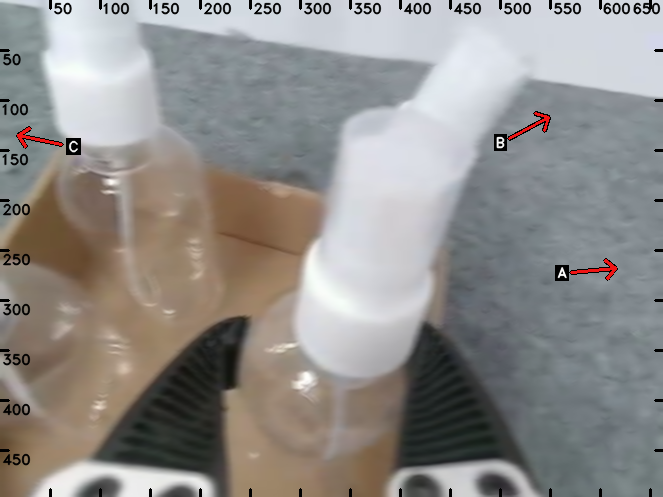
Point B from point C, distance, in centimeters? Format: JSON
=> {"answer_cm": 40.2}
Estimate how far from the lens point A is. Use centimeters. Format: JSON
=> {"answer_cm": 31.7}
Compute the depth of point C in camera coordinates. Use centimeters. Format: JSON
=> {"answer_cm": 33.3}
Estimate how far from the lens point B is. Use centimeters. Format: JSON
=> {"answer_cm": 38.1}
